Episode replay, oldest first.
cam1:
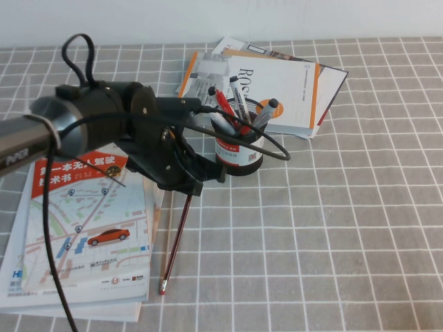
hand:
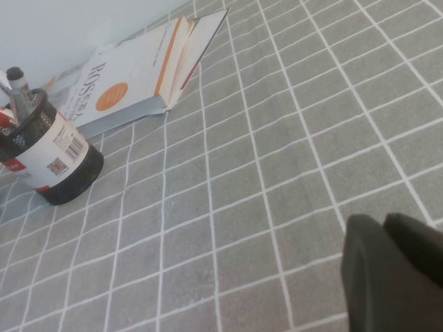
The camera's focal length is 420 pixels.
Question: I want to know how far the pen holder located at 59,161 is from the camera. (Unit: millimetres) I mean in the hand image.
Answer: approx. 435mm

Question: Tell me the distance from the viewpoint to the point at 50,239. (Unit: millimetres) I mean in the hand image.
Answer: approx. 437mm

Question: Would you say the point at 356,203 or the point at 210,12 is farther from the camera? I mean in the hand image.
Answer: the point at 210,12

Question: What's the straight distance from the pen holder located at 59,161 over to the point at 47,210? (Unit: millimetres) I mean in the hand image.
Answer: approx. 75mm

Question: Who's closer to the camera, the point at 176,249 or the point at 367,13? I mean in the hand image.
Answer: the point at 176,249

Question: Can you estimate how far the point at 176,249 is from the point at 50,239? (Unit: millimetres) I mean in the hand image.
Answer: approx. 172mm

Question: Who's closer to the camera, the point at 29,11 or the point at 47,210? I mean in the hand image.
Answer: the point at 47,210

